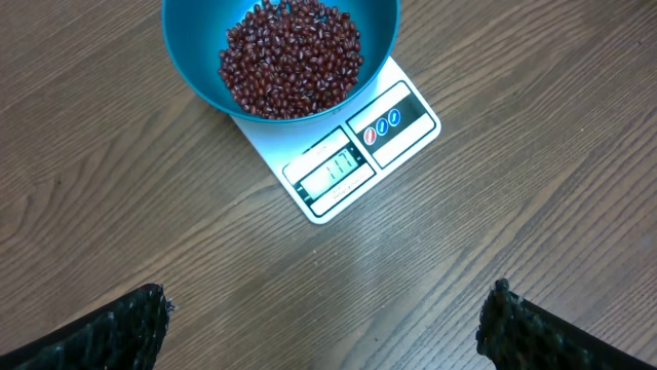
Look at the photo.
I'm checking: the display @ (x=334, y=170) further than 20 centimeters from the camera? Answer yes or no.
yes
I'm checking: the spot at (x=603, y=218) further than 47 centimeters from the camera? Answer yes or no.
no
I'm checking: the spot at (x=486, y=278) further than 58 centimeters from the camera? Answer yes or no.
no
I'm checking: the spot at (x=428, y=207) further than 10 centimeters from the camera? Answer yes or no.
yes
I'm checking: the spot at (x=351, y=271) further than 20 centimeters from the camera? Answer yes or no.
yes
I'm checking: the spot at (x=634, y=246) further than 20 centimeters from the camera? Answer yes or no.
yes
